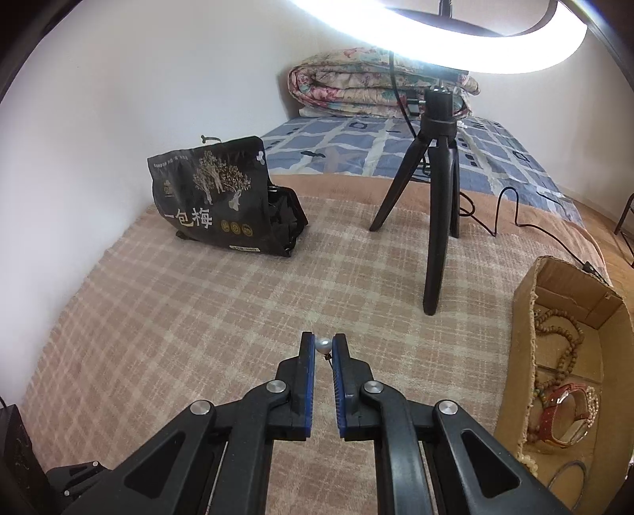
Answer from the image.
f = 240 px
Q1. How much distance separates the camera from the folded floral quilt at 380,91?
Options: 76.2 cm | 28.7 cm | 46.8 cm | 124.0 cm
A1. 76.2 cm

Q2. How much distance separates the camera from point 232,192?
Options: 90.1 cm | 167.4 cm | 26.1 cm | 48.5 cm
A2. 26.1 cm

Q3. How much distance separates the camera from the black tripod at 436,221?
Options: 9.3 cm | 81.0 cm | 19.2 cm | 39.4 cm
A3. 19.2 cm

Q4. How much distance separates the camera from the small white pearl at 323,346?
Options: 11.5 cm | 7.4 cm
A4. 11.5 cm

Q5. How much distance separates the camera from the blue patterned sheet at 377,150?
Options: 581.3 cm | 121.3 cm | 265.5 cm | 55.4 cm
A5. 55.4 cm

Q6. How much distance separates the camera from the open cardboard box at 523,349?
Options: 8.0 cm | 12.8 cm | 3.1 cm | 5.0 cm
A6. 12.8 cm

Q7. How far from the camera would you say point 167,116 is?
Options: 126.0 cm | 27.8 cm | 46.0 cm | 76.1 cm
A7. 46.0 cm

